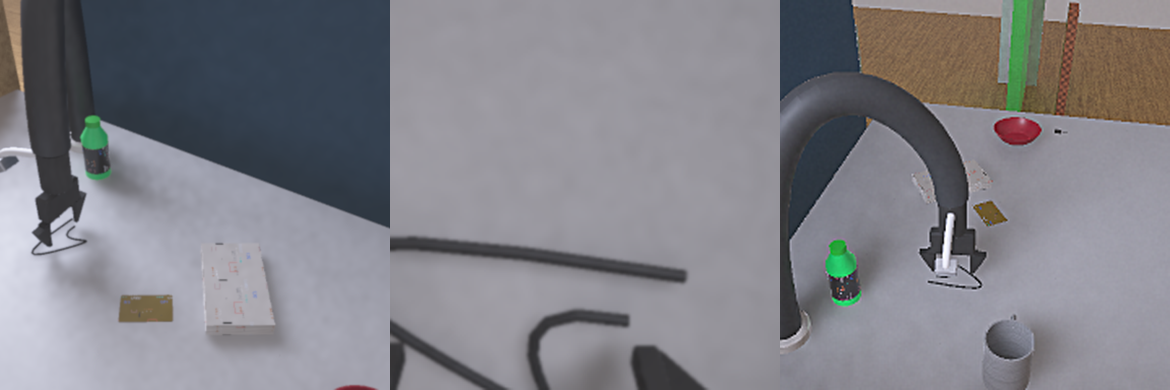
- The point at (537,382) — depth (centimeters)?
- 15.9 centimetres
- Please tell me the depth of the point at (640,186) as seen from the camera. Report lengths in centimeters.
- 13.6 centimetres
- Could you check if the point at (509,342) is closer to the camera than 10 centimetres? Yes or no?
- no
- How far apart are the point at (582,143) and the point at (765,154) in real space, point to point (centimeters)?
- 4.9 centimetres
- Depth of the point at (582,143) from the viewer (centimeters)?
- 12.9 centimetres
